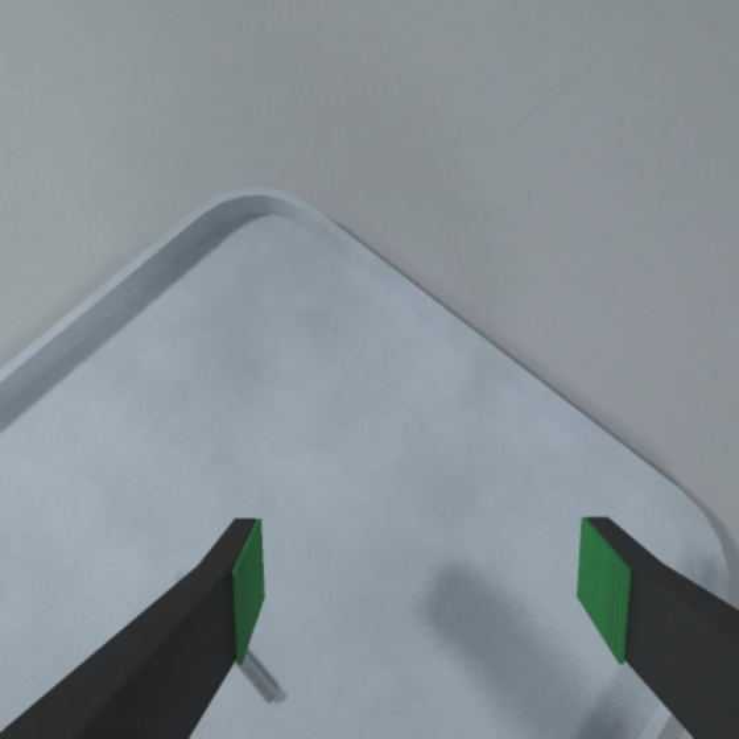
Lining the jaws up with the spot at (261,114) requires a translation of 6.0 centimeters left and 13.3 centimeters up.
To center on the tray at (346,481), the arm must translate left.
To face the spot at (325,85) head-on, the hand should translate 3.3 centimeters left and 14.8 centimeters up.
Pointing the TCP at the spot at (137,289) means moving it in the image up.
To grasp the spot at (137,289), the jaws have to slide left.
